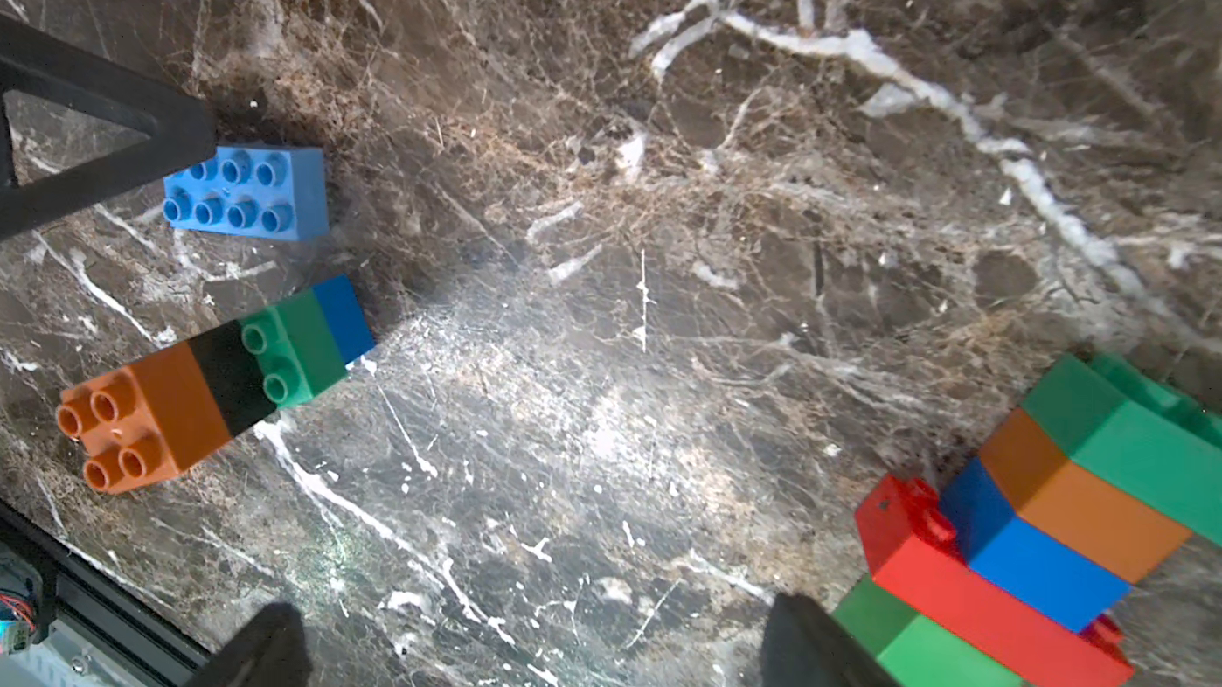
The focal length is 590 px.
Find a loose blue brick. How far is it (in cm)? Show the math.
Position in the image: (246, 195)
Edges: (163, 190), (325, 196)
Size in the image = √((325 - 163)² + (196 - 190)²) = 162 px
Physical size ≈ 6.5 cm
Distance = focal length · physical size / size in the image = 590 · 6.5 / 162 = 23.7 cm
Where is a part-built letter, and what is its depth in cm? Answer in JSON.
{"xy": [1045, 529], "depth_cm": 15.6}
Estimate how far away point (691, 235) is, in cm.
19.7
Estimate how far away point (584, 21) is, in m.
0.19
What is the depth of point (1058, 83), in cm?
15.7
